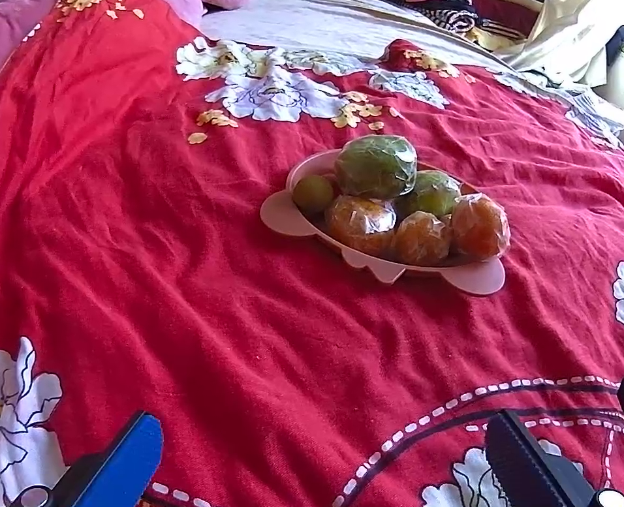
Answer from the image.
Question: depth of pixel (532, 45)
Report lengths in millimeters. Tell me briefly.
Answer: Seen from the camera, pixel (532, 45) lies at a depth of 1378 mm.

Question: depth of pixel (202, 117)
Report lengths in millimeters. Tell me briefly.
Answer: Seen from the camera, pixel (202, 117) lies at a depth of 350 mm.

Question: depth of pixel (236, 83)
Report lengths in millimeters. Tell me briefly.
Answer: Seen from the camera, pixel (236, 83) lies at a depth of 432 mm.

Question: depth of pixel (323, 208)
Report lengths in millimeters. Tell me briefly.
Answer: Seen from the camera, pixel (323, 208) lies at a depth of 254 mm.

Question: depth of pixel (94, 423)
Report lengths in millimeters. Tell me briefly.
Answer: Seen from the camera, pixel (94, 423) lies at a depth of 144 mm.

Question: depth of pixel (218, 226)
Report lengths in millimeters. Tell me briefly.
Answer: Seen from the camera, pixel (218, 226) lies at a depth of 251 mm.

